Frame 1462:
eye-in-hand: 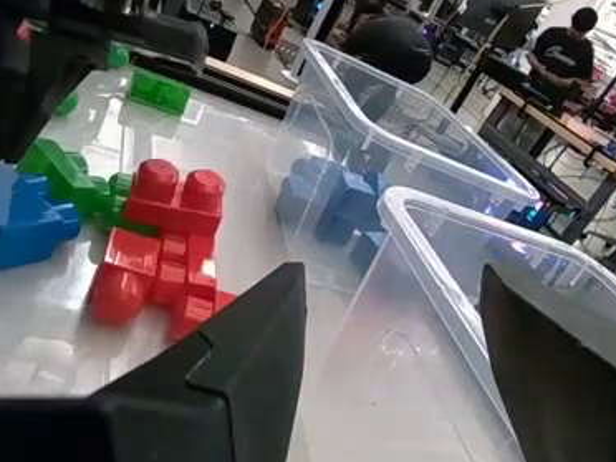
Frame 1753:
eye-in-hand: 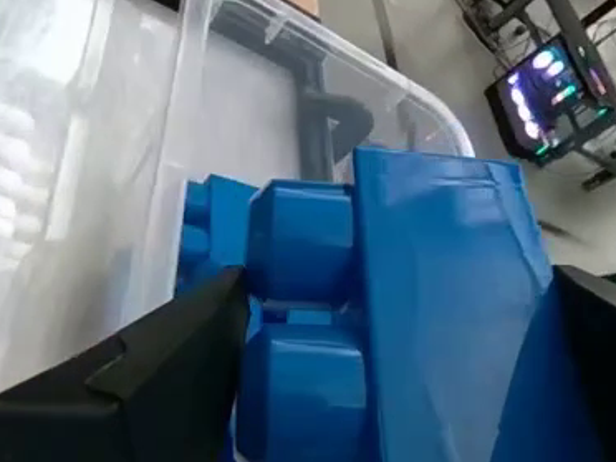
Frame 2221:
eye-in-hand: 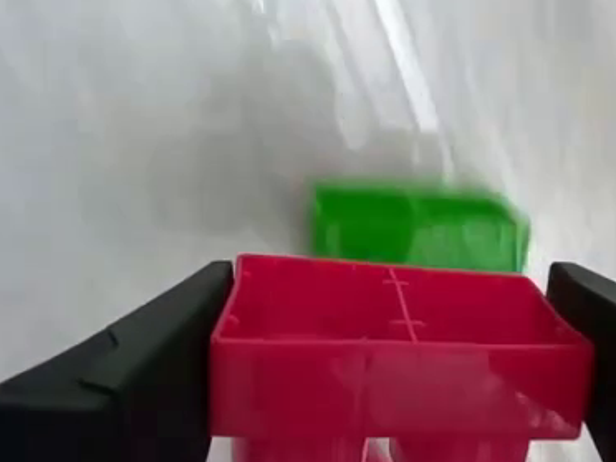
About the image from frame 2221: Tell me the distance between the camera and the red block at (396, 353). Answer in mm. 76 mm
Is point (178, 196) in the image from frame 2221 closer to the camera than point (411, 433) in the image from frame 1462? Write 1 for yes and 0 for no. 1
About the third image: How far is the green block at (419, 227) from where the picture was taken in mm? 170 mm
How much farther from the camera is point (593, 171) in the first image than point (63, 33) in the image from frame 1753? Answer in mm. 2785 mm
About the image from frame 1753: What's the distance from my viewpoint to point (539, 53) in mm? 2777 mm
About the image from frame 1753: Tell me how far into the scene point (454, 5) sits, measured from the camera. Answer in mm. 3234 mm
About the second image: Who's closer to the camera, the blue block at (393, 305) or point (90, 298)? the blue block at (393, 305)
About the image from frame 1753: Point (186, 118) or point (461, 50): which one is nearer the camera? point (186, 118)
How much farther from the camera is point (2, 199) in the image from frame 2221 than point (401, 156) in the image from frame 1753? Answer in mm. 75 mm
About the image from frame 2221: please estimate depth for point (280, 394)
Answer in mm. 78 mm
